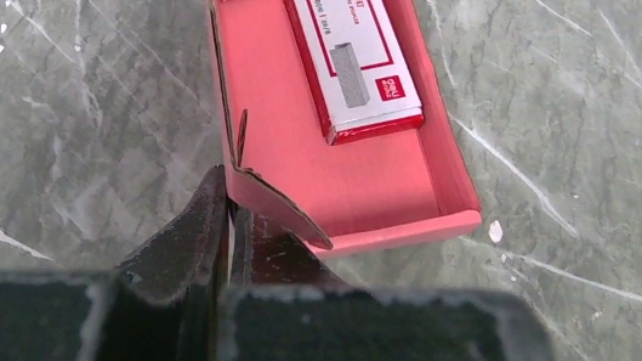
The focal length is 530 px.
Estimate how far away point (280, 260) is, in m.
0.08
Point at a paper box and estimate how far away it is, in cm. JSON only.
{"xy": [378, 192], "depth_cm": 21.0}
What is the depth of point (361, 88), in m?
0.21
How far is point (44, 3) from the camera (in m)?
0.24
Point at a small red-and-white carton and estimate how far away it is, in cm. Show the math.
Pixel: (357, 71)
Opposite edges: (306, 69), (397, 43)
Apparent size = √((397 - 306)² + (69 - 43)²) = 95 px
Physical size ≈ 3.9 cm
Depth = focal length · physical size / apparent size = 530 · 3.9 / 95 = 21.8 cm
